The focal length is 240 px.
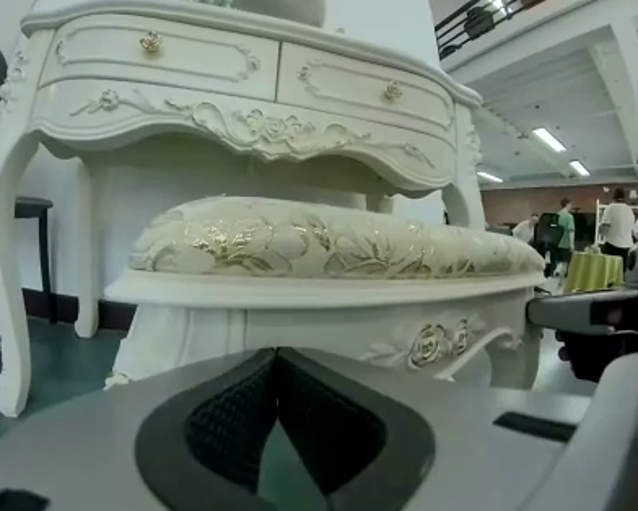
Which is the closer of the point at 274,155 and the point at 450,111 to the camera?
the point at 274,155

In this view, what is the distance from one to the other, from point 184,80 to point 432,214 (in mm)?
1064

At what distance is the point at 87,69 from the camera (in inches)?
7.50

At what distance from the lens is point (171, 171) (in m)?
0.619

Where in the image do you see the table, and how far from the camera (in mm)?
[231, 82], 303 mm

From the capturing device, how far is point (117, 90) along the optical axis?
22.3 centimetres

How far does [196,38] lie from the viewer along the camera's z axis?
10.26 inches

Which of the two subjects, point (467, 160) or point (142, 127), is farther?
point (467, 160)

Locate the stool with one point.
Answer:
(331, 246)

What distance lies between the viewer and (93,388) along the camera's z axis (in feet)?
1.264

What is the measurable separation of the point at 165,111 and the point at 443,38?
4.949 metres

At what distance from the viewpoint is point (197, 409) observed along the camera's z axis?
0.198ft

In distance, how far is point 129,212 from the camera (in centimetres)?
59.1

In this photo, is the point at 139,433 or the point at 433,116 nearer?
the point at 139,433

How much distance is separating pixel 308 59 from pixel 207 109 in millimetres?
196

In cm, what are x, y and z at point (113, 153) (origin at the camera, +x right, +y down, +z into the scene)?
(-53.4, -26.6, 47.0)

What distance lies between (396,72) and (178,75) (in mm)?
381

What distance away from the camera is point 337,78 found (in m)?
0.364

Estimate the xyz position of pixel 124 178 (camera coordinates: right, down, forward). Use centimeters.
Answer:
(-57.0, -22.6, 56.2)
